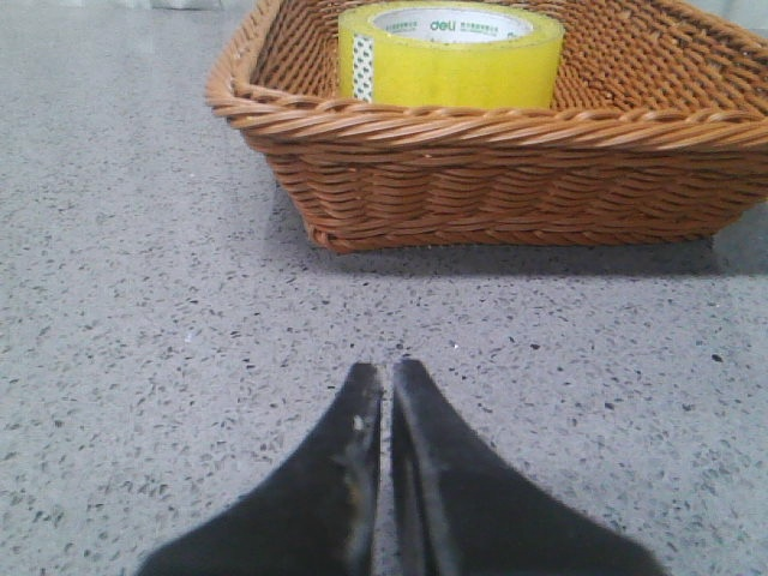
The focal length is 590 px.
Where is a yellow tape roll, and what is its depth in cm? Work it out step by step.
Pixel: (475, 54)
Opposite edges: (340, 50), (560, 57)
Apparent size = sqrt((560 - 340)^2 + (57 - 50)^2) = 220 px
True size ≈ 10.2 cm
Distance from the camera = focal length * true size / apparent size = 590 * 10.2 / 220 = 27.4 cm
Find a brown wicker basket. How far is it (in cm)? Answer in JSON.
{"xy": [649, 147], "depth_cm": 18.3}
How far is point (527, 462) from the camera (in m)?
0.16
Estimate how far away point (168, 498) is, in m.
0.14
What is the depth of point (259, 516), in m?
0.06
